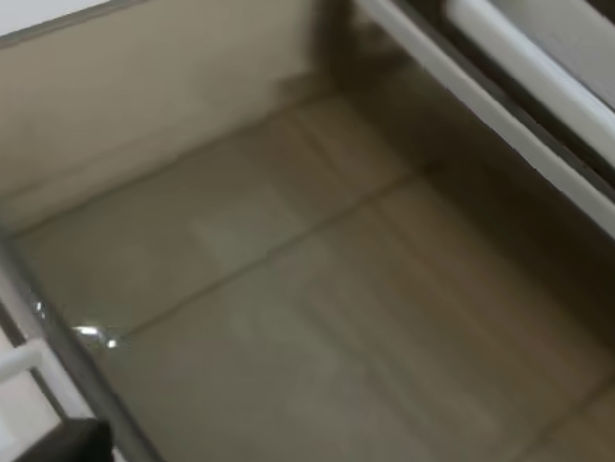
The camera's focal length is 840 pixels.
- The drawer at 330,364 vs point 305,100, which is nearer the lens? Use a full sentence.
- Looking at the drawer at 330,364 and point 305,100, the camera sits closer to the drawer at 330,364.
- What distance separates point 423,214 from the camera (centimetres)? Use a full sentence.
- The depth of point 423,214 is 40.8 cm.
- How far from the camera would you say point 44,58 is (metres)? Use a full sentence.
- The z-distance from the camera to point 44,58 is 0.376 m.
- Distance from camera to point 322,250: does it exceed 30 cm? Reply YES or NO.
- YES
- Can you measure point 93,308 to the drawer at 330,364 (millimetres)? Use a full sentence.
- The actual distance between point 93,308 and the drawer at 330,364 is close to 102 mm.
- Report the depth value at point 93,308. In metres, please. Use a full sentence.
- Measured from the camera, point 93,308 is 0.361 m away.
